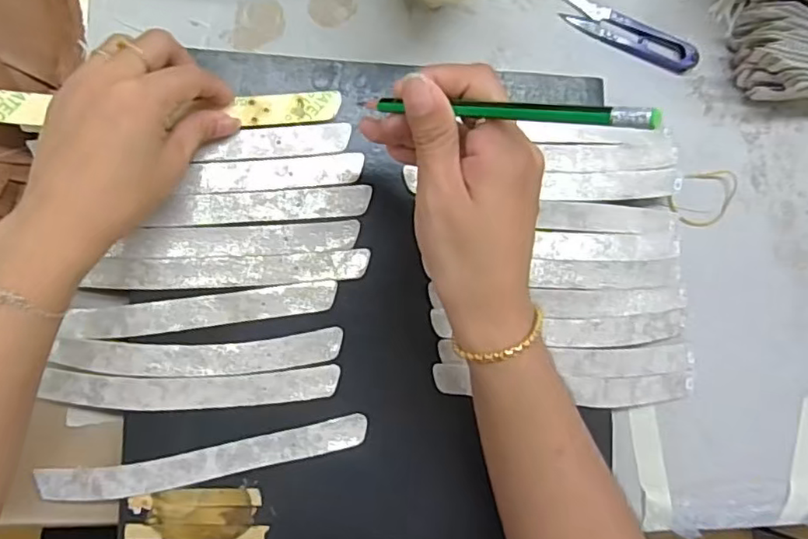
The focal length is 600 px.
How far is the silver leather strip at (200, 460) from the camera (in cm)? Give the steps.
Opposite edges: (37, 492), (366, 433)
Actual size: about 19.9 cm
Size in pixels = sqrt((366 - 37)^2 + (492 - 433)^2) = 334 px
Depth = focal length * actual size / size in pixels = 600 * 19.9 / 334 = 35.7 cm
